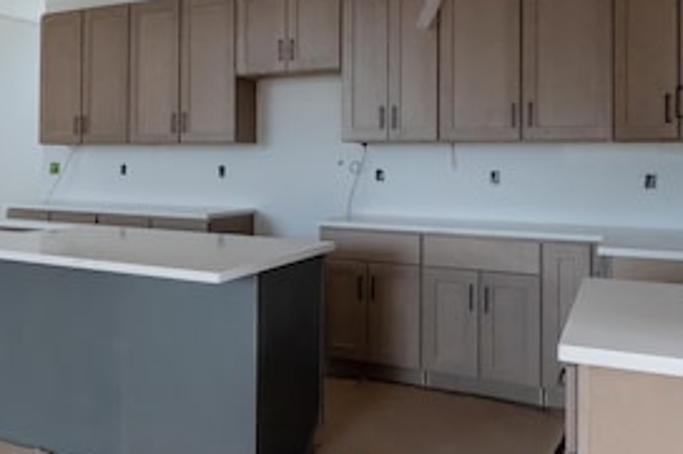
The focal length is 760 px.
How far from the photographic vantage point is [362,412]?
151 inches

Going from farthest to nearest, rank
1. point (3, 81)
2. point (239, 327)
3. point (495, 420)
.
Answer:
point (3, 81) → point (495, 420) → point (239, 327)

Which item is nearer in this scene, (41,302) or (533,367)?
(41,302)

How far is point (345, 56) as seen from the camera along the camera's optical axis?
14.7ft

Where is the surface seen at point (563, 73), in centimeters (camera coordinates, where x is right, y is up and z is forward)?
(113, 81, 406)

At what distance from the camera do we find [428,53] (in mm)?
4303

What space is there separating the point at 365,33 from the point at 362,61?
0.16 m

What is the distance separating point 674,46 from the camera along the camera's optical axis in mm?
3751

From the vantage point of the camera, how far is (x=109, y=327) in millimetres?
2965

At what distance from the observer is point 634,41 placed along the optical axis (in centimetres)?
388

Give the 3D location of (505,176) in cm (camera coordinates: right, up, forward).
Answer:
(92, 31, 454)

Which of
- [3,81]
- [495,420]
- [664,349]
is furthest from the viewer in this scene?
[3,81]

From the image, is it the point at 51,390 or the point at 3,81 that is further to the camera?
the point at 3,81

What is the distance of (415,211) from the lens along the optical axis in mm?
4750

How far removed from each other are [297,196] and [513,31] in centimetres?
175

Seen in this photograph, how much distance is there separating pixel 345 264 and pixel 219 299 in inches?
66.1

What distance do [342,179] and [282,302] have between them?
213cm

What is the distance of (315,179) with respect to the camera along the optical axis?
5.00 metres

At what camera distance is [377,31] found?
439cm

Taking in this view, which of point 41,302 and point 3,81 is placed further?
point 3,81

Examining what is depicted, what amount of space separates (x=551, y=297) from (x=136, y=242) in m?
2.04

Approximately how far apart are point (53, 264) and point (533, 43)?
107 inches

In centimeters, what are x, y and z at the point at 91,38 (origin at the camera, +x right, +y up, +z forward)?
(-184, 138, 526)
